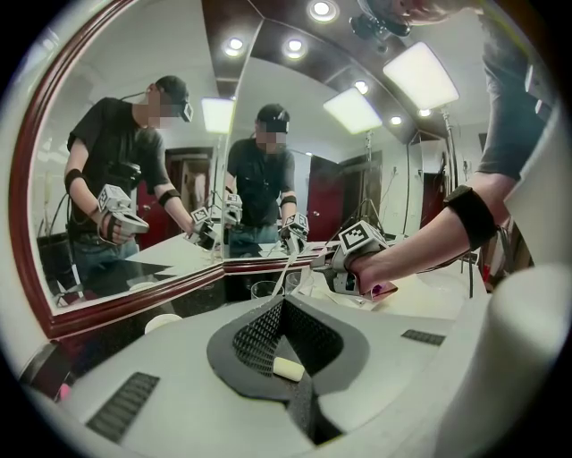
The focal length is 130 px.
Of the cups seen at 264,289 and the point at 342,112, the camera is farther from the point at 342,112.
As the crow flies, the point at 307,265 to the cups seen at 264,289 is 0.167 m.
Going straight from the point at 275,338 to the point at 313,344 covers 0.034 m.
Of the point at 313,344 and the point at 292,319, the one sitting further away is the point at 292,319.
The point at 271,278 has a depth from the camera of 0.382 m.
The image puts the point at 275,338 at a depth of 0.088 m.
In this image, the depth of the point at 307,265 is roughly 0.423 m.
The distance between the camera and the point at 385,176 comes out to 1.394 m.
